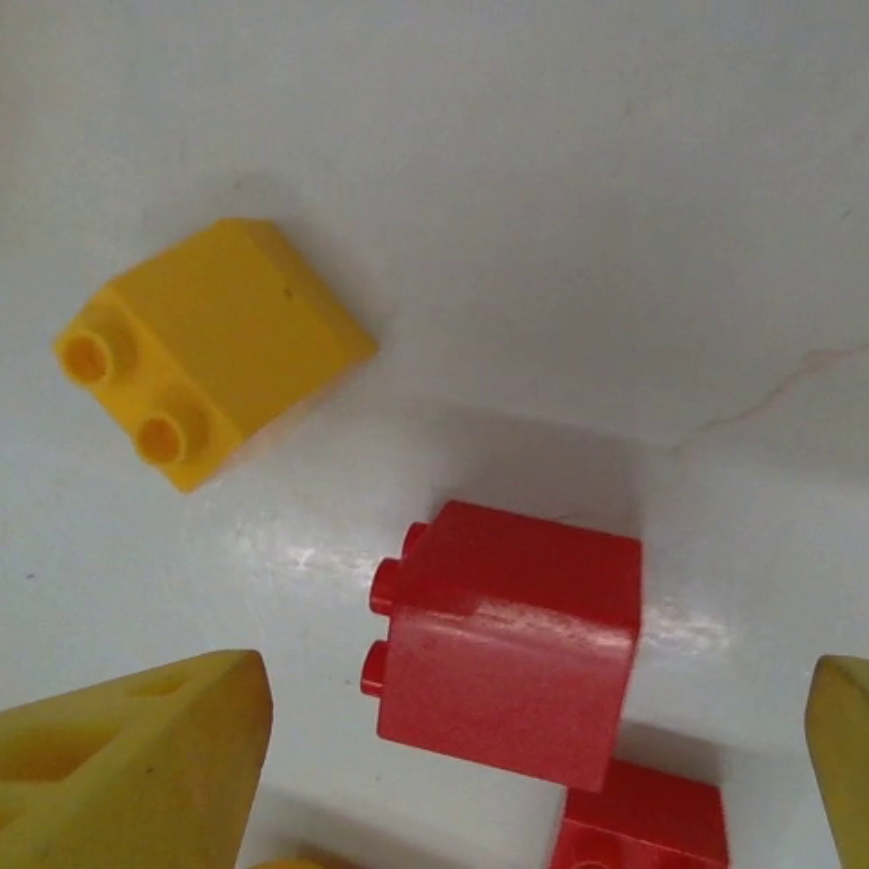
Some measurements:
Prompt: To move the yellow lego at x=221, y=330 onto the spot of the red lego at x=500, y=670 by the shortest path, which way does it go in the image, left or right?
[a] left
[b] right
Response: [b] right

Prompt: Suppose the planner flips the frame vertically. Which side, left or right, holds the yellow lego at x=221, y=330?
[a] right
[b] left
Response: [b] left

